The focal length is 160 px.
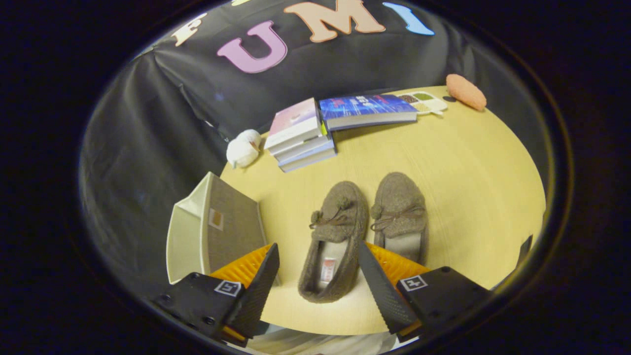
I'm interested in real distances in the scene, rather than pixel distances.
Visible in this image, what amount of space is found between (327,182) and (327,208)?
12.9 centimetres

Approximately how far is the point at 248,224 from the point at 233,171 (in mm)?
415

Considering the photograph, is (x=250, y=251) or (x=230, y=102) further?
(x=230, y=102)

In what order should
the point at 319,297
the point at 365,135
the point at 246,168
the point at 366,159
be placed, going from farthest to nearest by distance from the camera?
the point at 246,168 → the point at 365,135 → the point at 366,159 → the point at 319,297

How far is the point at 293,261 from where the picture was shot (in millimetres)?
286

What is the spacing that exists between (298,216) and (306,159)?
0.178 metres

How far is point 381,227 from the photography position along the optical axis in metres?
0.193

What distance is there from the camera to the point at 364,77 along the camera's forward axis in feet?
1.863

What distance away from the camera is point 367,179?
33.3 cm

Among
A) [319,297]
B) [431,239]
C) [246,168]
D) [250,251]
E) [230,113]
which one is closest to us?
[319,297]

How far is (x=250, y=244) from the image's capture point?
0.907ft

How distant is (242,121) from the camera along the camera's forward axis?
78.5 cm

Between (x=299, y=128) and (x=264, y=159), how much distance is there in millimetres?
235

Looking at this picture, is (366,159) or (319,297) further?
(366,159)

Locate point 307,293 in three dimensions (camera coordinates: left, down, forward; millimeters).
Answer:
(16, 175, 177)

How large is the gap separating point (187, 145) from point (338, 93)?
817 mm

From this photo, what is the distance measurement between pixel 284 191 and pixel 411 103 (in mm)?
521

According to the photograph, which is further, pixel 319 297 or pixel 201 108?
pixel 201 108

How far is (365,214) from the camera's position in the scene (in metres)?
0.241

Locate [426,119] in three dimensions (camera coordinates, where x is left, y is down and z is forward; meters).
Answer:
(-0.317, -0.219, 0.362)

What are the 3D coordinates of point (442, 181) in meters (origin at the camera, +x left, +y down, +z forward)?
(-0.240, -0.005, 0.249)

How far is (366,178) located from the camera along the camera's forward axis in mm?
334

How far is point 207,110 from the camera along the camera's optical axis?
662mm
